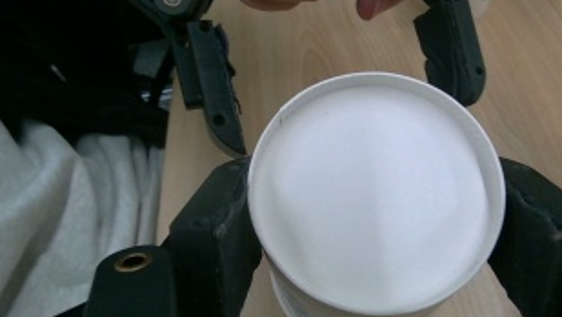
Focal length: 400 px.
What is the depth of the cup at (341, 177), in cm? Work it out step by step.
Physical span ≈ 5.2 cm
Opposite edges: (277, 113), (456, 292)
Span in pixels = √((456 - 277)² + (292 - 113)²) = 253 px
Depth = focal length × physical span / span in pixels = 400 × 5.2 / 253 = 8.2 cm
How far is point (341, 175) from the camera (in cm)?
8.5
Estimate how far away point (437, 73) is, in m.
0.155
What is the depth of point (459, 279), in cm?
7.5
